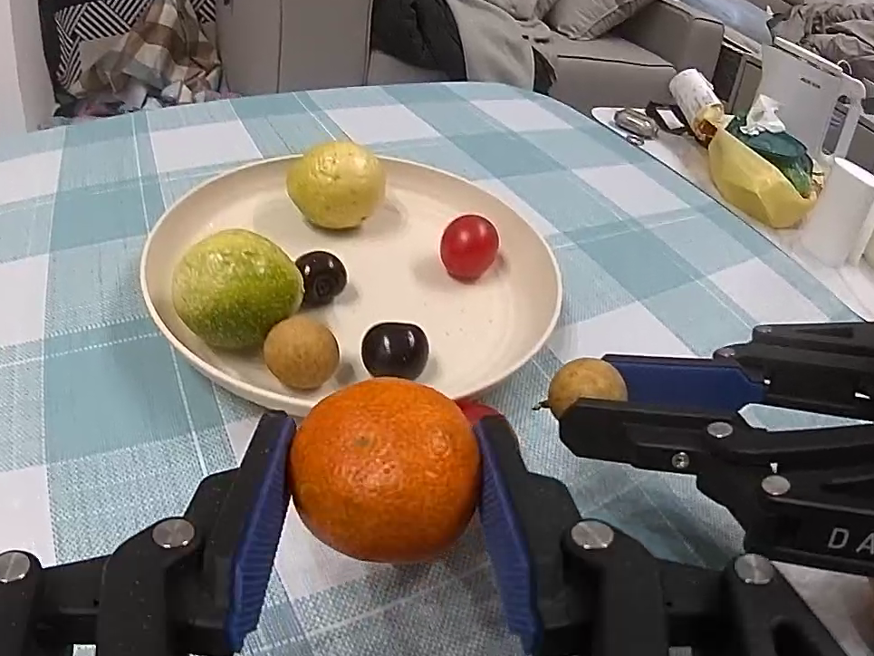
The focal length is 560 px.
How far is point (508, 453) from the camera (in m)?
0.10
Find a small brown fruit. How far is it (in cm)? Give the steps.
Position in the image: (299, 350)
Opposite edges: (274, 325), (327, 378)
Span in pixels = √((327 − 274)² + (378 − 325)²) = 75 px
Actual span ≈ 2.8 cm
Distance = focal length × actual span ÷ span in pixels = 560 × 2.8 ÷ 75 = 20.9 cm
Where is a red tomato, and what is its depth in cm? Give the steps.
Position in the image: (470, 240)
Opposite edges: (461, 280), (477, 216)
Span in pixels = √((477 − 461)² + (280 − 216)²) = 66 px
Actual span ≈ 3.3 cm
Distance = focal length × actual span ÷ span in pixels = 560 × 3.3 ÷ 66 = 28.0 cm
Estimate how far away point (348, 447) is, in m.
0.10
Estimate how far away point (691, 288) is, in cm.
30.9
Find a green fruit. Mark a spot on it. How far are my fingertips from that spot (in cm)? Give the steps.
Where the fingertips would meet: pixel (381, 426), depth ≈ 13.1 cm
Green fruit: pixel (234, 284), depth ≈ 20.3 cm
Forward = object depth − fingertip depth = 20.3 − 13.1 = 7.2 cm
Right of the fingertips ≈ -5.5 cm
Down from the fingertips ≈ -3.4 cm
Total distance = √(forward² + right² + down²) = √(7.2² + (-5.5)² + (-3.4)²) = 9.7 cm
